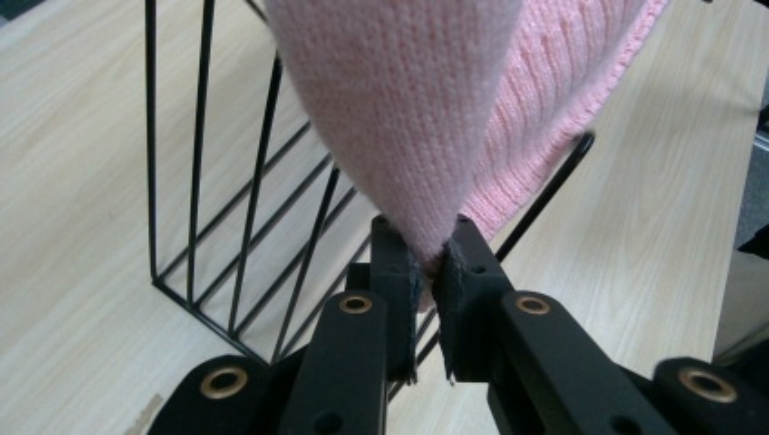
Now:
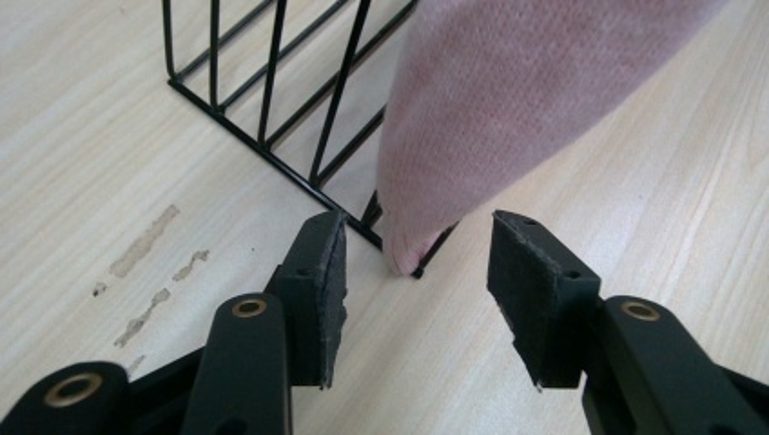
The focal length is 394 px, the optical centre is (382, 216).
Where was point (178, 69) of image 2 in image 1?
[160, 269]
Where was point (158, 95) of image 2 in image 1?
[143, 293]
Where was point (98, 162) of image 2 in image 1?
[93, 360]
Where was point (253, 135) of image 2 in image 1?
[223, 324]
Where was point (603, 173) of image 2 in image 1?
hidden
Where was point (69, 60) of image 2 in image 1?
[67, 266]
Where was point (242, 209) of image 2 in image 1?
hidden
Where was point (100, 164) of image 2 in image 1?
[94, 361]
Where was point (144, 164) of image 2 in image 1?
[132, 358]
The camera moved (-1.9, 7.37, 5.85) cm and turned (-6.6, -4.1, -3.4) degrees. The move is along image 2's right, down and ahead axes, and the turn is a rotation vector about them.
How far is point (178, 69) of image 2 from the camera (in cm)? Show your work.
Match in image 1: (160, 269)
Lens distortion: small
Corrected for the turn = (160, 269) rotated by (6.6, 4.1, 3.4) degrees = (196, 210)
Parallax in y = 210 − 69 = 141 px
Pixels from centre = 210 − 216 = -6 px
Depth = (focal length × move down − pixels from centre × move ahead) ÷ parallax = (394 × 7.37 − (-6) × 5.85) ÷ 141 = (2903.78 − (-35.1)) ÷ 141 = 2938.88 ÷ 141 = 20.8 cm
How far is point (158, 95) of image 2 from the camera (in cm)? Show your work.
Match in image 1: (143, 293)
Lens distortion: small
Corrected for the turn = (143, 293) rotated by (6.6, 4.1, 3.4) degrees = (180, 232)
Parallax in y = 232 − 95 = 137 px
Pixels from centre = 232 − 216 = 16 px
Depth = (focal length × move down − pixels from centre × move ahead) ÷ parallax = (394 × 7.37 − 16 × 5.85) ÷ 137 = (2903.78 − 93.6) ÷ 137 = 2810.18 ÷ 137 = 20.5 cm
